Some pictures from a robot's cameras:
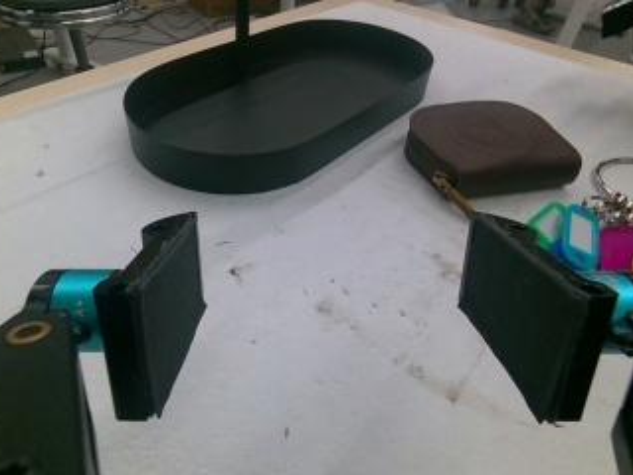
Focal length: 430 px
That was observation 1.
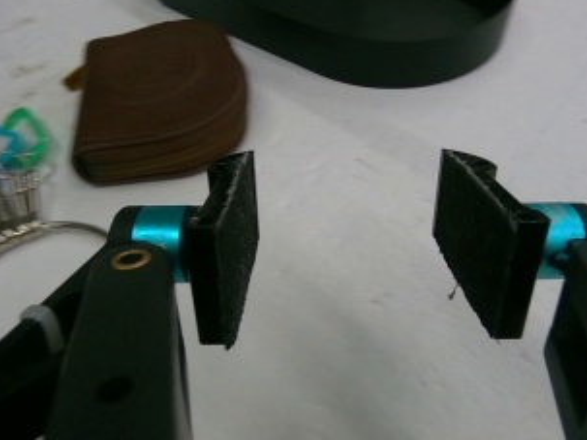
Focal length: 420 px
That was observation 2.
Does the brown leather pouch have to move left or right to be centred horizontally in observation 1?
Left
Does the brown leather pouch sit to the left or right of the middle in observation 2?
Left
